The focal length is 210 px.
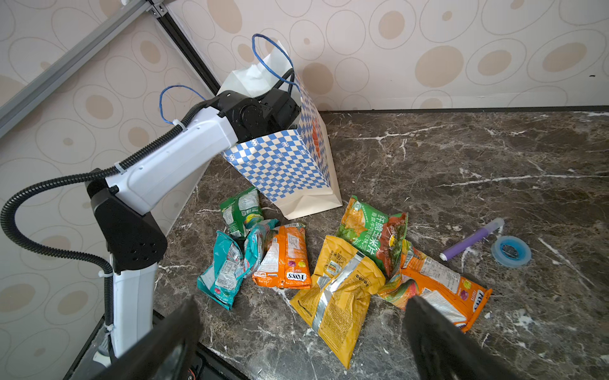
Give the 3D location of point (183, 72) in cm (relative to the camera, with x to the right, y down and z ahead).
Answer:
(-42.9, -38.8, 76.6)

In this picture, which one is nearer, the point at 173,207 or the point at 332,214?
the point at 332,214

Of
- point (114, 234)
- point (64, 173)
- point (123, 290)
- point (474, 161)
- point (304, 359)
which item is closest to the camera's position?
point (114, 234)

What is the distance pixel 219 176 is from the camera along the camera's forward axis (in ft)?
2.52

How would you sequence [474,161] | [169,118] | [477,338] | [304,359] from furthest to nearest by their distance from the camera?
[169,118]
[474,161]
[304,359]
[477,338]

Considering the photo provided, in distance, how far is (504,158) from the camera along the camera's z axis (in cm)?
47.4

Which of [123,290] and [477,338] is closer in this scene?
[123,290]

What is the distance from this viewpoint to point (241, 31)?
2.117ft

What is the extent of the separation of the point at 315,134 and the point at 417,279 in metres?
0.33

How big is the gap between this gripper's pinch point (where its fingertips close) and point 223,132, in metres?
0.30

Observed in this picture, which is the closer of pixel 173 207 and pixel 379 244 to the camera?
pixel 379 244

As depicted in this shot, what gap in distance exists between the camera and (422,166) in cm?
53.0

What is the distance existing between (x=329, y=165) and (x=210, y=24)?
0.56 metres

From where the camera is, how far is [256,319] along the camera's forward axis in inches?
19.19

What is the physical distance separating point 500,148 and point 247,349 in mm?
706

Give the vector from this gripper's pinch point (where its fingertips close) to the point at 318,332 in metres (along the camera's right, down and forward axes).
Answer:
(0.029, 0.206, 0.310)

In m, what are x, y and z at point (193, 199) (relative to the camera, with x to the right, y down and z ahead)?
(-0.388, 0.036, 0.758)

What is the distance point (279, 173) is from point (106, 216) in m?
0.27

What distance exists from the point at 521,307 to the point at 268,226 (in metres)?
0.49

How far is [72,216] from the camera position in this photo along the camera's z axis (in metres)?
0.56

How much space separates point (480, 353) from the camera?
0.06 m

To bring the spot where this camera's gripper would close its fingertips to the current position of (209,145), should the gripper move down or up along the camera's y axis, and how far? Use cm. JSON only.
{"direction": "up", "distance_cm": 11.2}

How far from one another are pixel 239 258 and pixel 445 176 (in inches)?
20.65

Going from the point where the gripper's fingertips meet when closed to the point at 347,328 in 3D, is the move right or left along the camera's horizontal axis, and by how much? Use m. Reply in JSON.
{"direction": "right", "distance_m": 0.077}

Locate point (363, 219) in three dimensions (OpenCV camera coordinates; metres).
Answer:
(0.133, 0.064, 0.472)

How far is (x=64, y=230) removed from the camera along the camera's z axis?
54.5 centimetres

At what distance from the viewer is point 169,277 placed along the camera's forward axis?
24.82 inches
